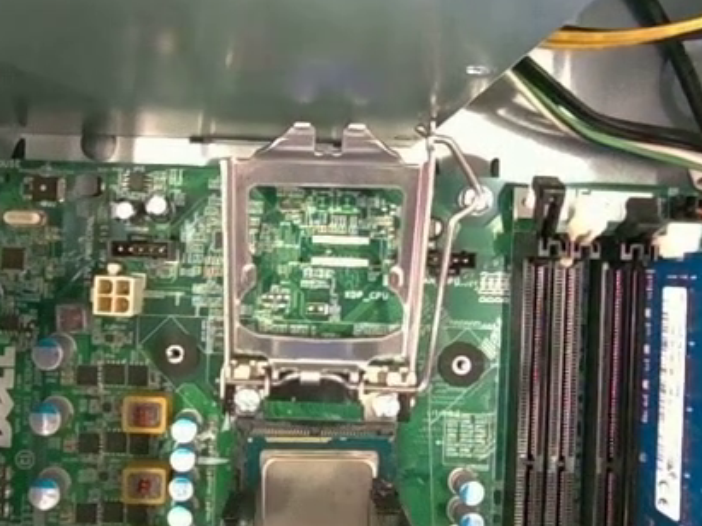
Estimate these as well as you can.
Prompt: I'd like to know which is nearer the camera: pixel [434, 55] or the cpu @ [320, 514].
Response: Pixel [434, 55], I think.

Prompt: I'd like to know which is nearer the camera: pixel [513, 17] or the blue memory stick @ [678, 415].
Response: Pixel [513, 17], I think.

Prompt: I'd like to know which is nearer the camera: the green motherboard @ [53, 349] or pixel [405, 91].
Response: Pixel [405, 91], I think.

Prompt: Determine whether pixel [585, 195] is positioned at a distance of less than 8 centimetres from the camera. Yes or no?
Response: no

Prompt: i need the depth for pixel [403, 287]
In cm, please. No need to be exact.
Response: I'd say 17 centimetres.

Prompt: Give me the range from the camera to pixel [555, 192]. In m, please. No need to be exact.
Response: Roughly 0.17 metres.

